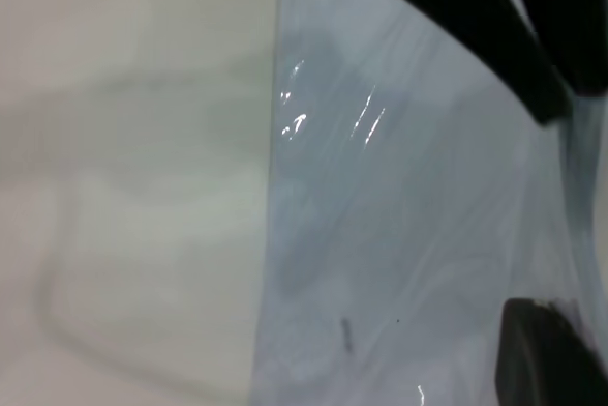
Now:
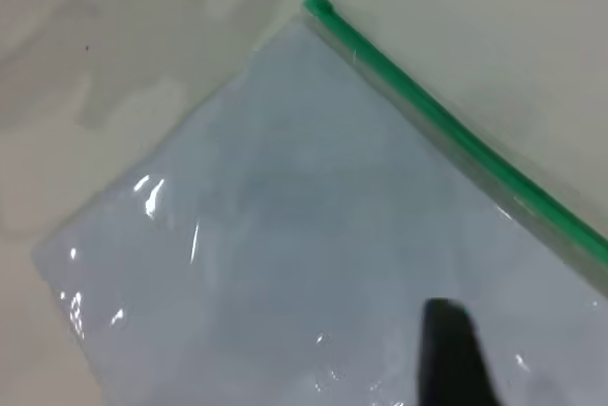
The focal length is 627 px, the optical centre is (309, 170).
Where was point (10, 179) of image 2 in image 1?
[126, 96]
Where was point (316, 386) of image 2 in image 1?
out of view
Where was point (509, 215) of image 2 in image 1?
out of view
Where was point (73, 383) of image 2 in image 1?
[149, 356]
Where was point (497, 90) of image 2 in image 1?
out of view
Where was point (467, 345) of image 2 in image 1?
on the gripper
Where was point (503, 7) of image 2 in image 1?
out of view
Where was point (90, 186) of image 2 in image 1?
[219, 140]
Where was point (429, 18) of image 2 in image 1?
out of view
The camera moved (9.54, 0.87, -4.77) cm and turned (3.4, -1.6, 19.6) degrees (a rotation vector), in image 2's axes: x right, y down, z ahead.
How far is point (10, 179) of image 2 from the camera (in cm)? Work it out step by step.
Match in image 1: (126, 96)
Lens distortion: small
Without the rotation = (126, 96) rotated by (-3.4, 1.6, -19.6) degrees = (137, 195)
Shift in x = 137 − 10 = 127 px
Pixels from centre = 137 − 309 = -172 px
Depth = (focal length × move right − pixels from centre × move ahead) / shift = (627 × 9.54 − (-172) × (-4.77)) / 127 = (5981.58 − 820.44) / 127 = 5161.14 / 127 = 40.6 cm
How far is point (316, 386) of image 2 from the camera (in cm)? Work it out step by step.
Match in image 1: out of view, so can't triangulate
Estimated depth ≈ 29.0 cm
